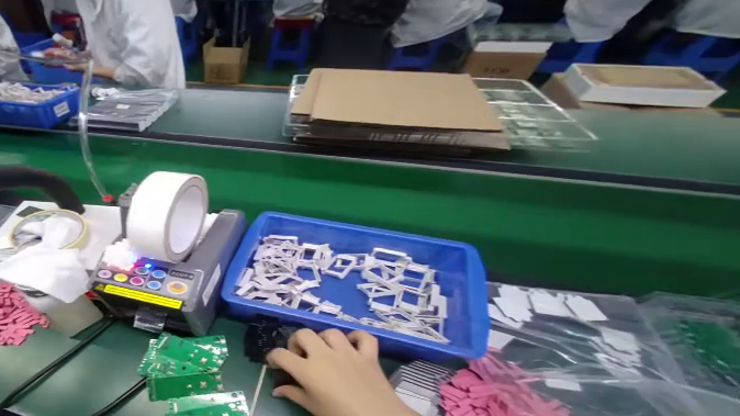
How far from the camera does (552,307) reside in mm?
502

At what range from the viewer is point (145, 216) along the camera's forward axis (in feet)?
0.720

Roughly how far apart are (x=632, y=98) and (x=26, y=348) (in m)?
2.339

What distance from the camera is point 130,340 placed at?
329 mm

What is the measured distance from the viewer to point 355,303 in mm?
445

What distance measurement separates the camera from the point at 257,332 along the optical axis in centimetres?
34.5

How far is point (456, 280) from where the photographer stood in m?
0.476

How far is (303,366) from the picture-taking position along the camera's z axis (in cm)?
28.0

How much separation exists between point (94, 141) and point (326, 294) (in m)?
0.735

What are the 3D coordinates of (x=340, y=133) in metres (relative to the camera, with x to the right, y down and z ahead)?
(-0.059, -0.195, 0.788)

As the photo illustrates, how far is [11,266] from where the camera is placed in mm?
209

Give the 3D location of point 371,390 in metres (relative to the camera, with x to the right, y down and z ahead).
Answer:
(0.010, 0.188, 0.280)

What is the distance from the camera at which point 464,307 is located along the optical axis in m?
0.433

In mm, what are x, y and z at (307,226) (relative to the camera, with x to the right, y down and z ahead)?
(-69, 26, 468)
